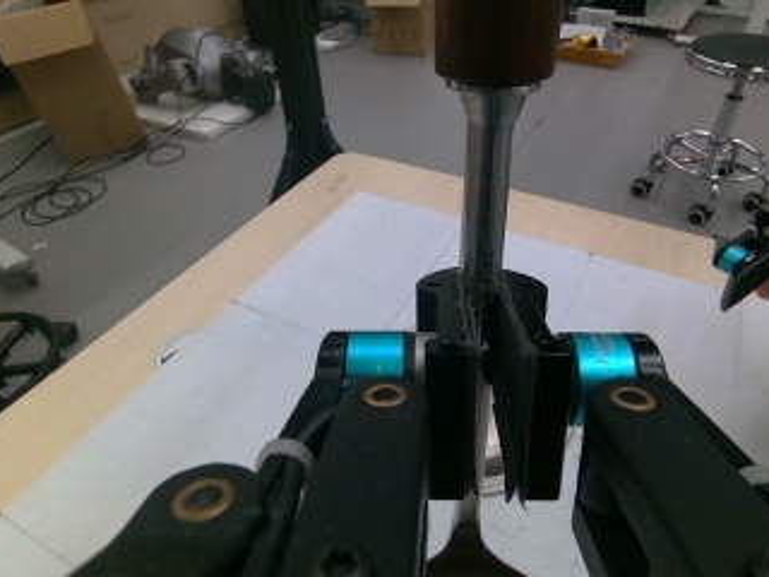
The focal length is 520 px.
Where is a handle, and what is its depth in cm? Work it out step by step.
Pixel: (498, 34)
Opposite edges: (436, 44), (556, 44)
Size in the image = 556 - 436 = 120 px
Actual size ≈ 1.8 cm
Depth = focal length * actual size / size in the image = 520 * 1.8 / 120 = 7.8 cm
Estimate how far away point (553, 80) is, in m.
2.452
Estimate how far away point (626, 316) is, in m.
0.421
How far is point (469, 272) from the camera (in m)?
0.096
